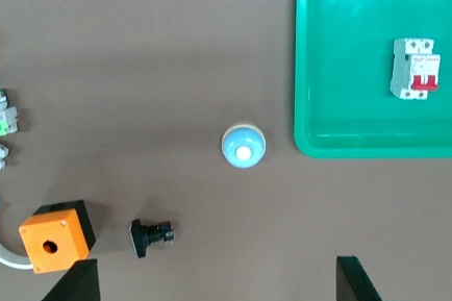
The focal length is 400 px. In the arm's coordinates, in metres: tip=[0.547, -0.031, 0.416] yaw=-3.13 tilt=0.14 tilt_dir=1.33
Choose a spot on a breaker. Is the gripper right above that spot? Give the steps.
Breaker: pixel (412, 68)
Going straight down, the gripper lands at: (244, 84)
Gap right in the picture ≈ 0.210 m
Gap up in the picture ≈ 0.032 m
Picture right, in the arm's axes = (cos(yaw), sin(yaw)) = (cos(-3.13), sin(-3.13)) = (-1.000, -0.012)
Picture up, in the arm's axes = (-sin(yaw), cos(yaw)) = (0.012, -1.000)
Move = gap right * picture right + gap up * picture up = 0.210 * (-1.000, -0.012) + 0.032 * (0.012, -1.000) = (-0.210, -0.035) m
New position = tip + move = (0.547, -0.031) + (-0.210, -0.035) = (0.337, -0.066) m
Length of the move = sqrt((-0.210)^2 + (-0.035)^2) = 0.213 m
Lined up (within 0.02 m)? 0.213 >= 0.02, so no
